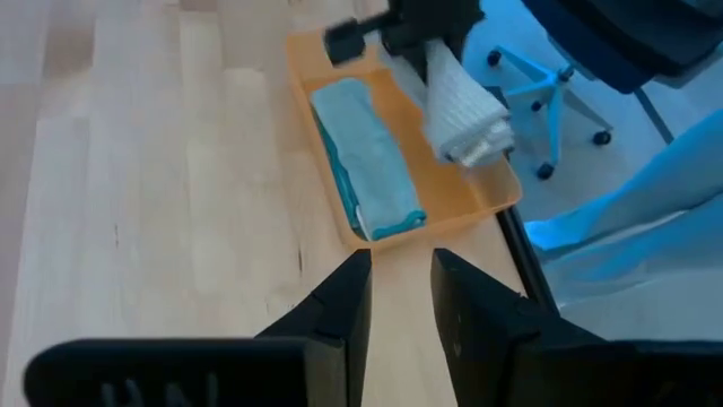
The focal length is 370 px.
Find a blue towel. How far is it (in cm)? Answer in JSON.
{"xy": [369, 156], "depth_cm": 40.0}
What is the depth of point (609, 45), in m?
1.256
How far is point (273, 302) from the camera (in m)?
0.346
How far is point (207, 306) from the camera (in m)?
0.333
